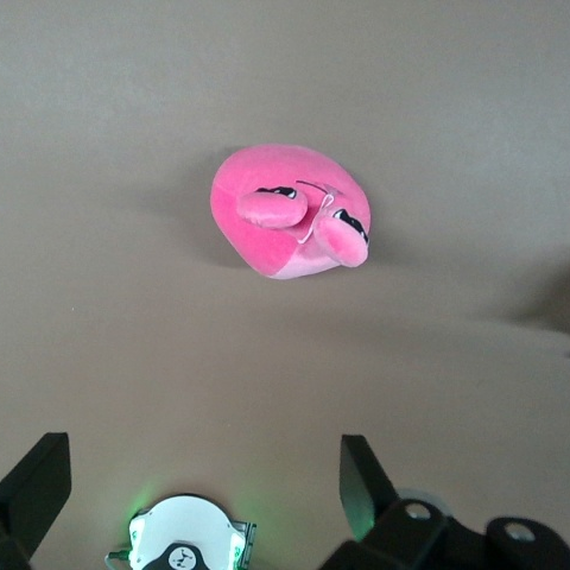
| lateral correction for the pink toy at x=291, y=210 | right |
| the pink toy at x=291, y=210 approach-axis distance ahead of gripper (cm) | 23.7 |
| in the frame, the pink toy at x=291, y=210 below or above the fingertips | above |
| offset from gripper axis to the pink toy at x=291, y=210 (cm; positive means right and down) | 5.8, -10.9 |
